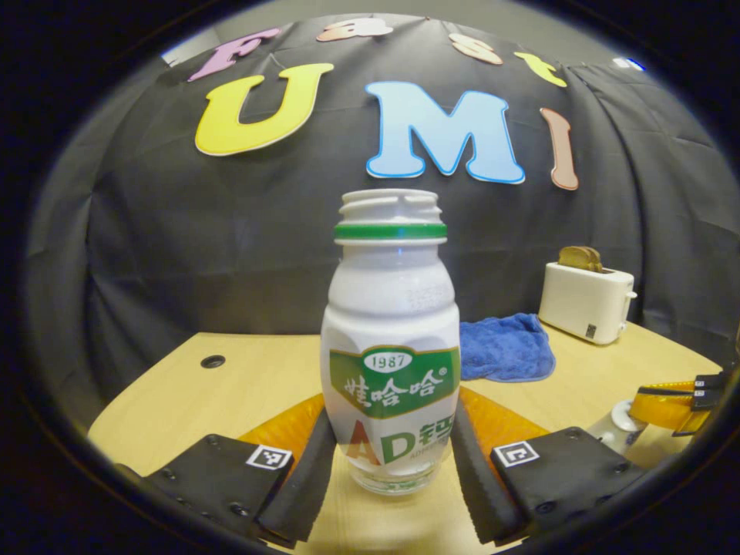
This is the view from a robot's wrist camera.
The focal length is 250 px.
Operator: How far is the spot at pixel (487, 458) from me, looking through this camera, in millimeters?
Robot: Approximately 59 millimeters.
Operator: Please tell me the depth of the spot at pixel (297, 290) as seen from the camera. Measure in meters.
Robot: It's about 0.506 meters away.
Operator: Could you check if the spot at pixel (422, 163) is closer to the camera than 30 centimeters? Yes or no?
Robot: No.
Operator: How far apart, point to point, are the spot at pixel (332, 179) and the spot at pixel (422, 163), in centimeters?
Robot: Best guess: 19.0 centimeters.
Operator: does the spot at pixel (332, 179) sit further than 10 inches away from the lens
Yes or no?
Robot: Yes.
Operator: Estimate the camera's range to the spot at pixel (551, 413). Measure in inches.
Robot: Looks like 8.4 inches.
